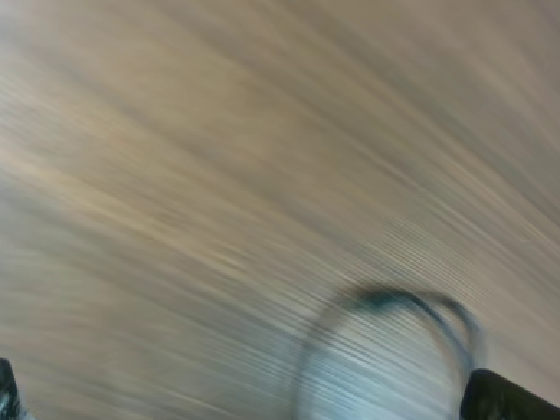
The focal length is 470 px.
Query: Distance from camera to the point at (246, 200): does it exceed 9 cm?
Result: Yes
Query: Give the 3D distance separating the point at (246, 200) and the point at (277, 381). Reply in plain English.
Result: Around 8.9 cm.
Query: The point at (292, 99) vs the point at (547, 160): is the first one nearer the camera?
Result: Yes
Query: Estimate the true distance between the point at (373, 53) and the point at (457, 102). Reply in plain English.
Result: Estimated: 7.0 cm.
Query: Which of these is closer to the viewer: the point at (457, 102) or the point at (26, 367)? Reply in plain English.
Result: It looks like the point at (26, 367) is nearer.
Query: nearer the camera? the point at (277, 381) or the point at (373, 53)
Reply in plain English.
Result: The point at (277, 381), I think.
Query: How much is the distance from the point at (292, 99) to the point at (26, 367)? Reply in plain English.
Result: About 17.3 cm apart.
